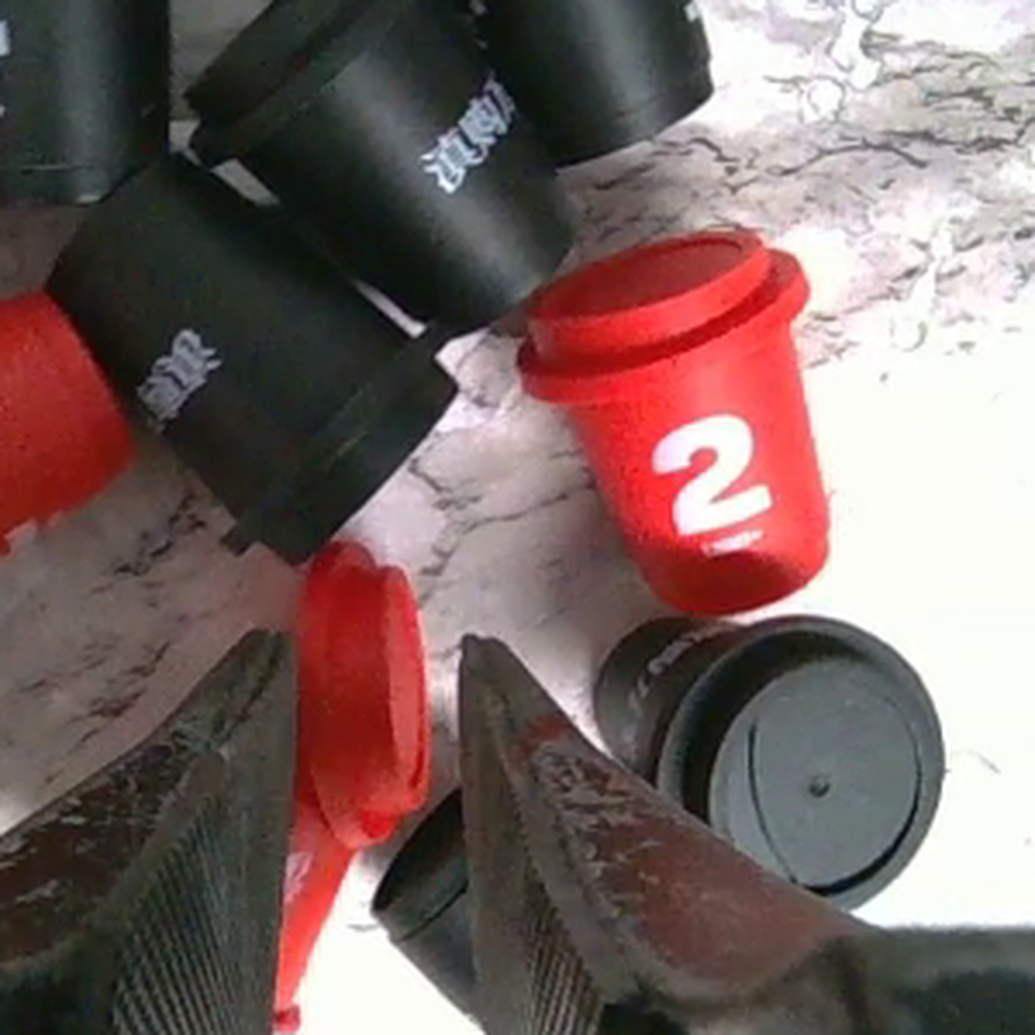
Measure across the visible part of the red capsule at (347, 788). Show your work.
True span ≈ 1.5 cm
Opposite edges: (299, 785), (427, 793)
Span in pixels = √((427 − 299)² + (793 − 785)²) = 128 px
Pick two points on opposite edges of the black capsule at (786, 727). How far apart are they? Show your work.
True span ≈ 4.4 cm
Opposite edges: (641, 626), (927, 826)
Span in pixels = √((927 − 641)² + (826 − 626)²) = 349 px
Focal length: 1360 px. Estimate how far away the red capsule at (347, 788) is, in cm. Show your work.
Distance = focal length × true span / span in pixels = 1360 × 1.5 / 128 = 15.9 cm
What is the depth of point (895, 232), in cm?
19.4
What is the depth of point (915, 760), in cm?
15.7
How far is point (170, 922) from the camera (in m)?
0.079
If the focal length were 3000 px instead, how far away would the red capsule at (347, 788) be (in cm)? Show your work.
Distance = focal length × true span / span in pixels = 3000 × 1.5 / 128 = 35.2 cm
